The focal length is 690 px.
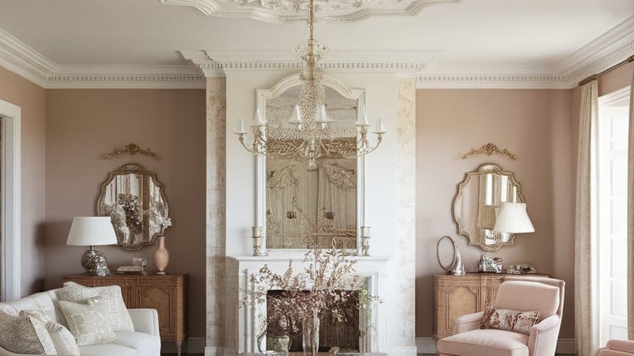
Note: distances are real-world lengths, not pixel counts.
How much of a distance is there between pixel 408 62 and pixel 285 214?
6.76 ft

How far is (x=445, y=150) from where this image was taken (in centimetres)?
796

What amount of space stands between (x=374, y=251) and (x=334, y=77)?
1.89 metres

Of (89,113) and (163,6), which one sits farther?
(89,113)

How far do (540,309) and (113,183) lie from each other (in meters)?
4.84

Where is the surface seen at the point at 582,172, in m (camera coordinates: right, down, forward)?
(2.81, -0.06, 7.27)

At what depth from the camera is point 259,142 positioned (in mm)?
5836

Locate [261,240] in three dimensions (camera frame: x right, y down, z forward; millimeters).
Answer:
(-582, 653, 7139)

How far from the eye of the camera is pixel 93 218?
7099mm

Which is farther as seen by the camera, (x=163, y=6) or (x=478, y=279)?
(x=478, y=279)

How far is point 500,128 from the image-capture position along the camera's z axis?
26.3 ft

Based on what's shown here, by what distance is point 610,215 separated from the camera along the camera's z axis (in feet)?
24.0

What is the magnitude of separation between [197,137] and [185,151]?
0.22 meters

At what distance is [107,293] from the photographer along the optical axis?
19.0 ft

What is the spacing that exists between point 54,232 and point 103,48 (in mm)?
2310

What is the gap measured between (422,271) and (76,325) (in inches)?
157

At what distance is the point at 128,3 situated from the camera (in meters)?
5.52

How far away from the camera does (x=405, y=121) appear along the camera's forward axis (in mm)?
7460

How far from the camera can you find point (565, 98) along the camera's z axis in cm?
801

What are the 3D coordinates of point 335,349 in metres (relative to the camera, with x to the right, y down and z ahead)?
(0.14, 1.28, 5.08)

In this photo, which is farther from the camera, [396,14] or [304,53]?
[304,53]
